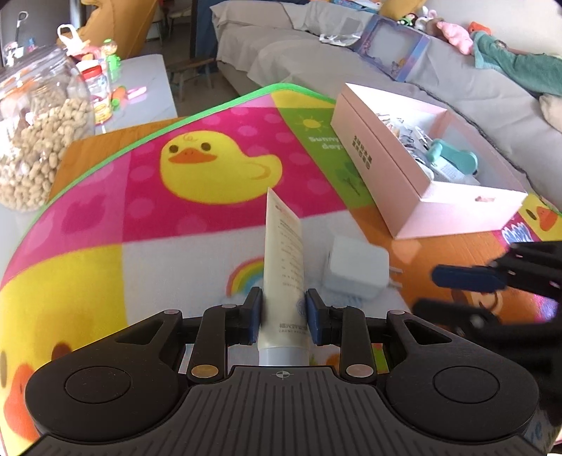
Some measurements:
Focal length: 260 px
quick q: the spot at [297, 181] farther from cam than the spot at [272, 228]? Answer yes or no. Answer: yes
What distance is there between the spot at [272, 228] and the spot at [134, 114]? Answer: 61.1 cm
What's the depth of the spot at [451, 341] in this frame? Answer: 6.4 cm
